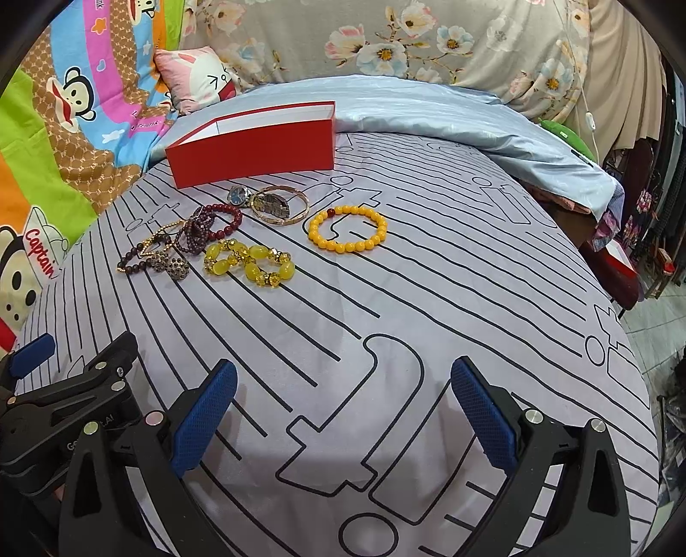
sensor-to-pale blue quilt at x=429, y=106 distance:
0.553 m
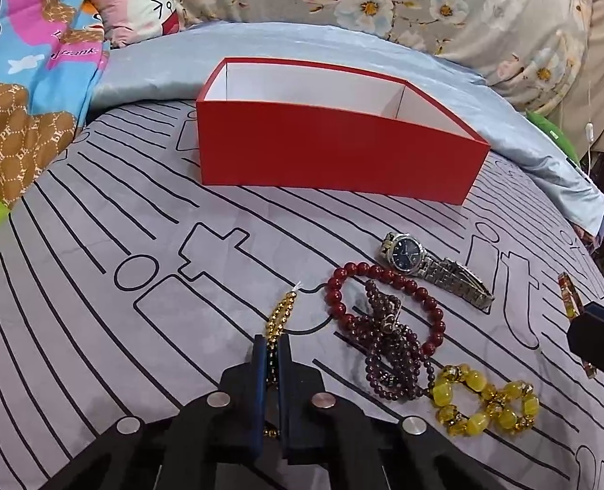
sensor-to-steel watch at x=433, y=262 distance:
0.172 m
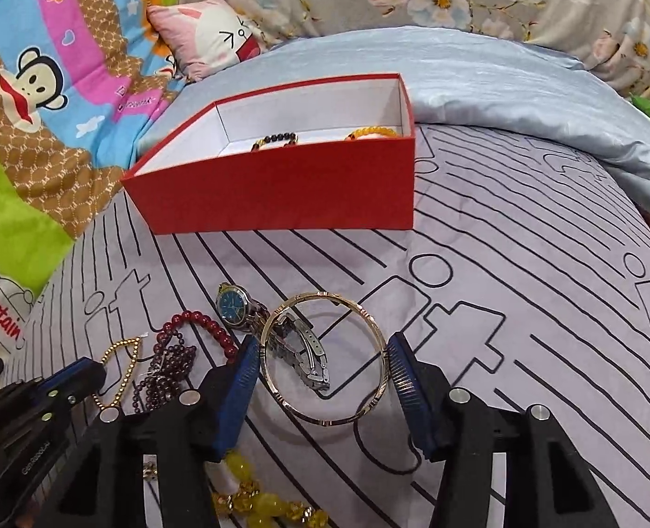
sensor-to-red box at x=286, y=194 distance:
0.181 m
